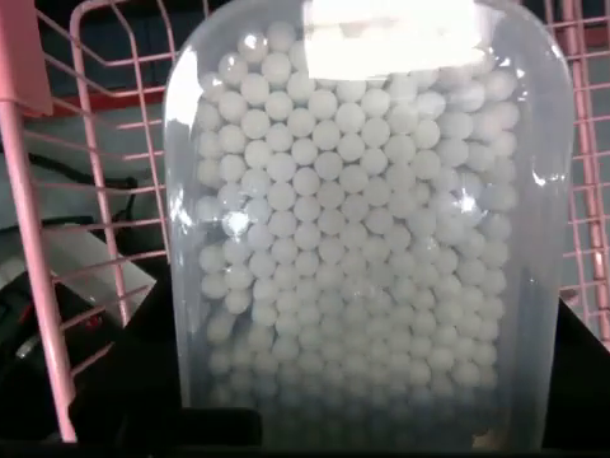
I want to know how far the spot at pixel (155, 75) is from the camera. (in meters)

0.772 m

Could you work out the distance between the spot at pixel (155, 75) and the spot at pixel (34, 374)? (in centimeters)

56.6 cm

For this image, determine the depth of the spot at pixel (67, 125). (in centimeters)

86.5 cm

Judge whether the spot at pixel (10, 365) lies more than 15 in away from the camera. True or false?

true

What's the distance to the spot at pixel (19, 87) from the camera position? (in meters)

0.177 m

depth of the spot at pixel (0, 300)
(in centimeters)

71.0 cm

